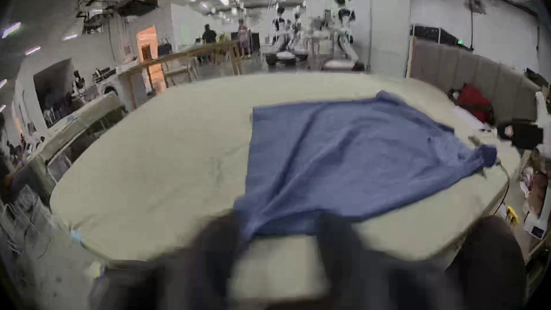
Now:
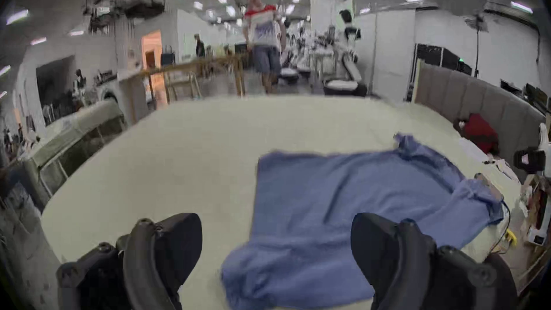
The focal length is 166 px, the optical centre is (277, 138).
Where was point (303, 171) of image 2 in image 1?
[295, 120]
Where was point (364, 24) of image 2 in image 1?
[359, 6]
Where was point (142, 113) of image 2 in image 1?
[142, 101]
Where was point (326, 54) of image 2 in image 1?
[322, 37]
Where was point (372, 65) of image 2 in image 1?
[369, 45]
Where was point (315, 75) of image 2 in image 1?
[313, 57]
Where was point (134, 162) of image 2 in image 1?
[138, 133]
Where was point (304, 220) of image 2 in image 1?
[295, 154]
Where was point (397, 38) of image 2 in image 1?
[392, 18]
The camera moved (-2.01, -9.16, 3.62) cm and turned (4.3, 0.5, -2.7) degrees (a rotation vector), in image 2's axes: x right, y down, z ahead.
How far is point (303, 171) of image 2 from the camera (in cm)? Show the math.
In image 1: (295, 120)
Lens distortion: small
With the camera's turn undone = (295, 120) rotated by (-4.3, -0.5, 2.7) degrees = (294, 133)
Parallax in y = 133 - 171 = -38 px
Pixels from centre = 133 - 138 = -5 px
Depth = (focal length * move down - pixels from centre * move ahead) / parallax = (166 * (-9.16) - (-5) * 3.62) / (-38) = (-1520.56 - (-18.1)) / (-38) = -1502.46 / (-38) = 39.5 cm
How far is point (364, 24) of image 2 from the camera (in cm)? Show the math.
In image 1: (359, 6)
Lens distortion: too large to triangulate
Estimated depth ≈ 275.8 cm
